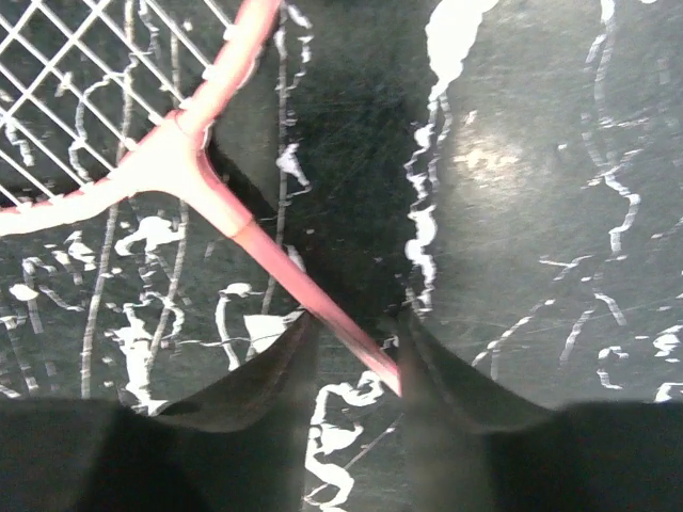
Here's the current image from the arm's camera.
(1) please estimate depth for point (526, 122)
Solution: roughly 11.1 centimetres
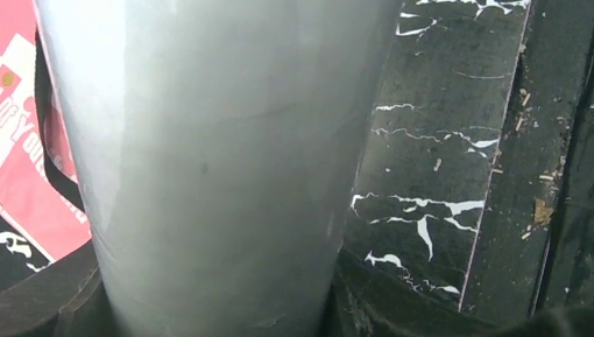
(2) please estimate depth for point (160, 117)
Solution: roughly 6.2 centimetres
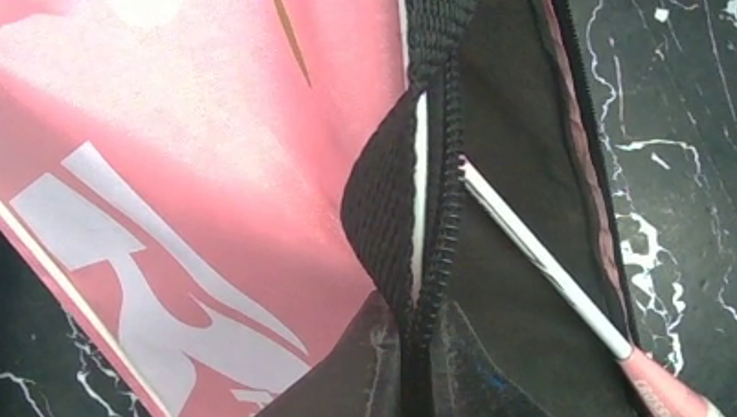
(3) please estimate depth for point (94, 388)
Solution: roughly 32.7 centimetres
